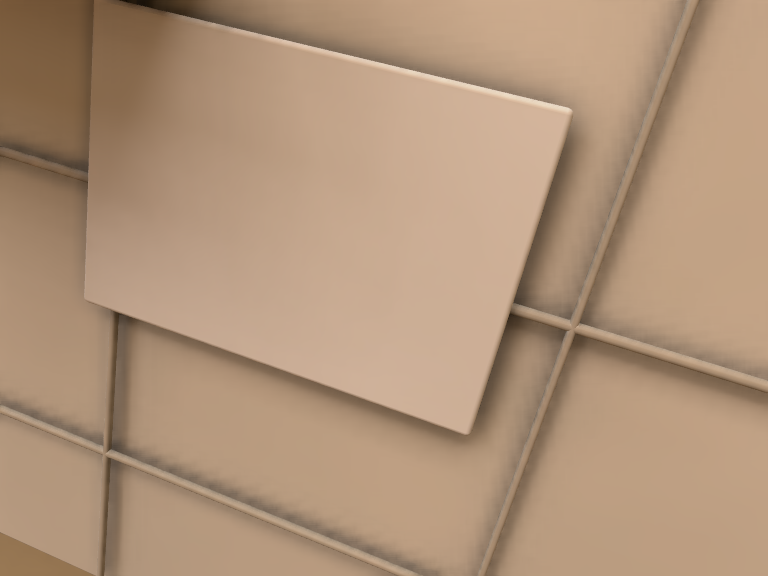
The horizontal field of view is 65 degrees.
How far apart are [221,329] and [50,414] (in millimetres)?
126

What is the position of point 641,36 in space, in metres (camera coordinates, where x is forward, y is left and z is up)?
(0.179, -0.076, 0.075)

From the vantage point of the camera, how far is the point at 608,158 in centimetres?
19.1

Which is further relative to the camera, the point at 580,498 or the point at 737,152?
the point at 580,498

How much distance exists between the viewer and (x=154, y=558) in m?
0.309

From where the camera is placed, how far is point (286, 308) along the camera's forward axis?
0.747ft

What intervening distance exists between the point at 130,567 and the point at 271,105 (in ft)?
0.837

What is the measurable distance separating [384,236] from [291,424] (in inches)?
3.94

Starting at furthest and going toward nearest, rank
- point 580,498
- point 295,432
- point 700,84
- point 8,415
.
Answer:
1. point 8,415
2. point 295,432
3. point 580,498
4. point 700,84

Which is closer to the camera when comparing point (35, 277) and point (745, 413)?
point (745, 413)

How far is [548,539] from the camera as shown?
0.240 metres

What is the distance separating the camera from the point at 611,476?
22.4cm

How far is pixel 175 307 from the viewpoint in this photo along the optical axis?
0.794ft

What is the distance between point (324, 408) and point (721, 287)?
0.154 metres

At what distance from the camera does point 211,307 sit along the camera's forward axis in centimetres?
23.7

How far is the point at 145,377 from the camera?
0.898 feet

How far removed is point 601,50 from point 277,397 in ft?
0.586

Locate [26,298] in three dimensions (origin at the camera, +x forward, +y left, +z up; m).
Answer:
(0.279, 0.166, -0.005)

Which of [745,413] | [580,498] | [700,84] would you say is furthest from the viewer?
[580,498]

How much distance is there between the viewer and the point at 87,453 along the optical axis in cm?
29.9

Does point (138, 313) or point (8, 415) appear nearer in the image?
point (138, 313)

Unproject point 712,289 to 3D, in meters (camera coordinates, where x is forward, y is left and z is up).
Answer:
(0.195, -0.106, 0.000)

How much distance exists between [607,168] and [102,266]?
0.644 feet
